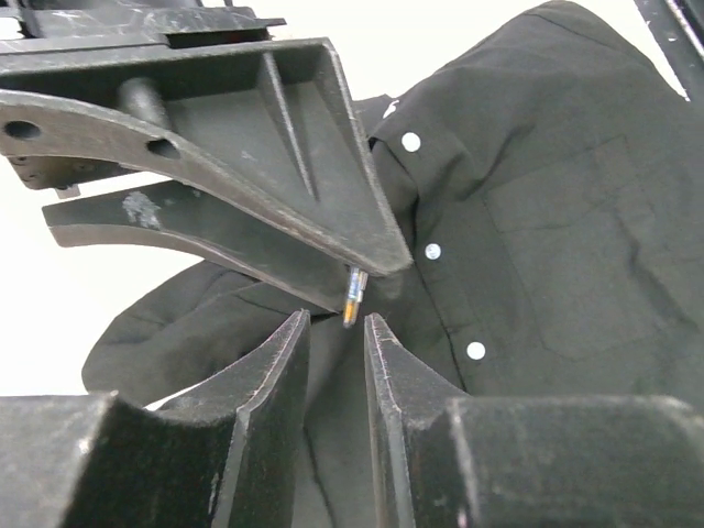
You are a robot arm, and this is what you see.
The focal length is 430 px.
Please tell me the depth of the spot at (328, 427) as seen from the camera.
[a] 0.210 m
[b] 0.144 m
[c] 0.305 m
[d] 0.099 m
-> c
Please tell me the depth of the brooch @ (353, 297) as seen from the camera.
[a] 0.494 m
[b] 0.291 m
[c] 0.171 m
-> c
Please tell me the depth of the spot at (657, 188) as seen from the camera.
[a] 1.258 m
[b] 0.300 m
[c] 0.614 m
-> b
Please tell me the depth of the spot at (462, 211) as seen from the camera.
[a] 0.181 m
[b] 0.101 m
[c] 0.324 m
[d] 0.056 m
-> c
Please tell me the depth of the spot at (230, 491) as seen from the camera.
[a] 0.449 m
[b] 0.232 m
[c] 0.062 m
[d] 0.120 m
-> c
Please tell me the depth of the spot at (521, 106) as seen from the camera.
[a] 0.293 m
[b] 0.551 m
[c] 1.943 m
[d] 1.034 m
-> a
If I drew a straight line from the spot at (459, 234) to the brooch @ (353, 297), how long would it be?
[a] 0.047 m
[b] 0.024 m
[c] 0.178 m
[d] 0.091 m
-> c
